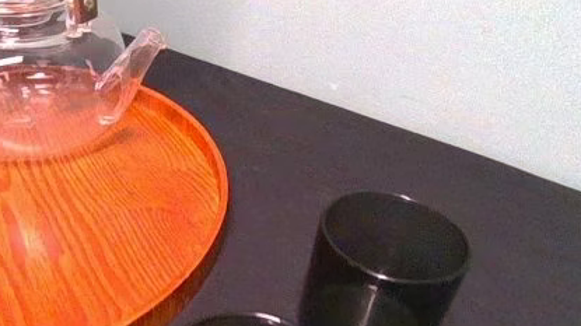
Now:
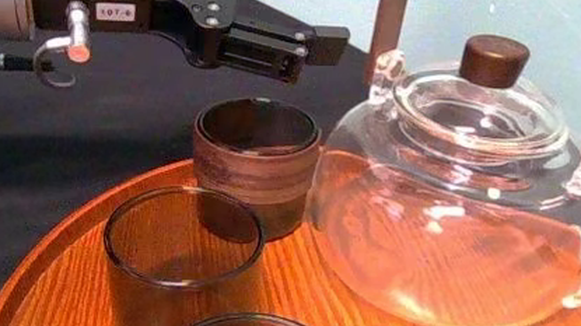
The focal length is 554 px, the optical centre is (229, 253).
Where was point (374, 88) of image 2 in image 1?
out of view
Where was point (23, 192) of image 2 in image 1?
out of view
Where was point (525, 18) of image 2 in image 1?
out of view
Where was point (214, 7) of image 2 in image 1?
out of view
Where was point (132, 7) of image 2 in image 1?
out of view
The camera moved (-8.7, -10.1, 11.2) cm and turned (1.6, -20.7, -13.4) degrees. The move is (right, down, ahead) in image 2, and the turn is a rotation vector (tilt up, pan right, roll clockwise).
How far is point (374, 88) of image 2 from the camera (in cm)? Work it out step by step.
In image 1: out of view, so can't triangulate
Depth ≈ 28.4 cm
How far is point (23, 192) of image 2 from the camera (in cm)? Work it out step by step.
In image 1: out of view, so can't triangulate
Depth ≈ 36.1 cm
